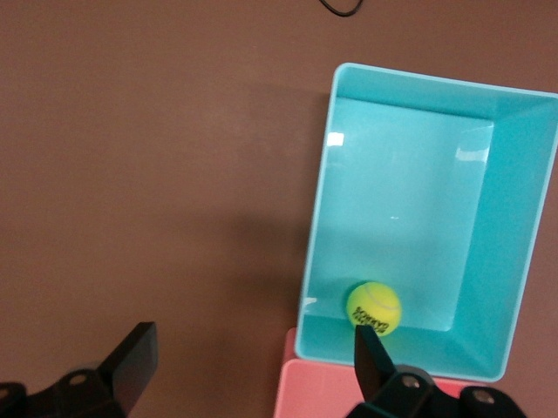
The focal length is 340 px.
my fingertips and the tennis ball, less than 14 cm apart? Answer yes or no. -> No.
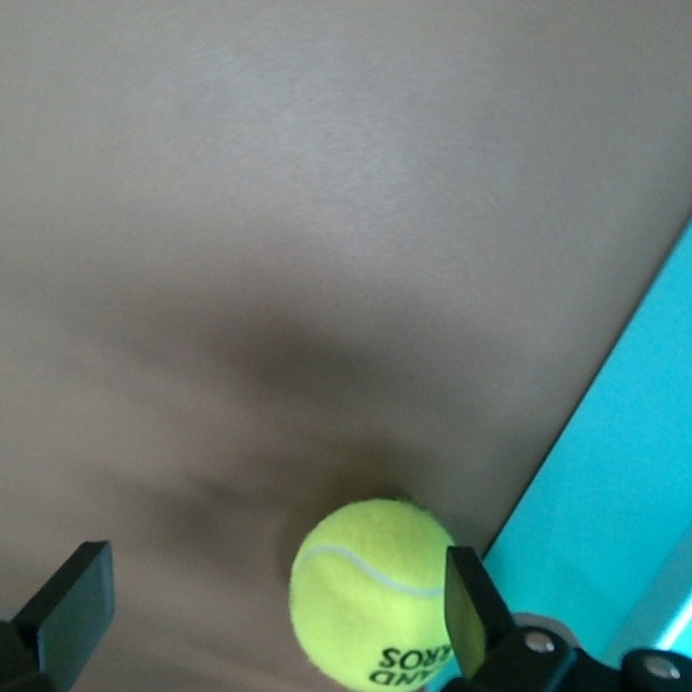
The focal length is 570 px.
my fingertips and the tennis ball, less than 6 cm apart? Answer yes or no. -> Yes.
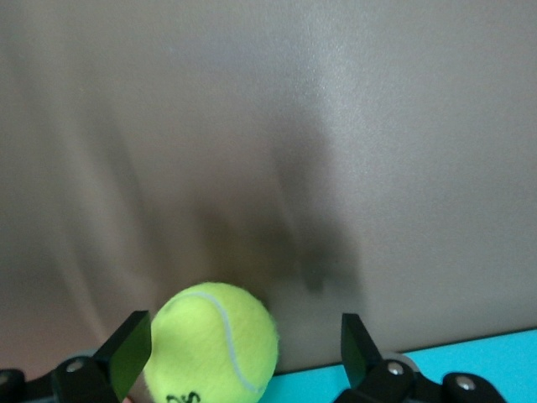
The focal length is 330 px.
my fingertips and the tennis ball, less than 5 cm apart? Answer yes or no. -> Yes.
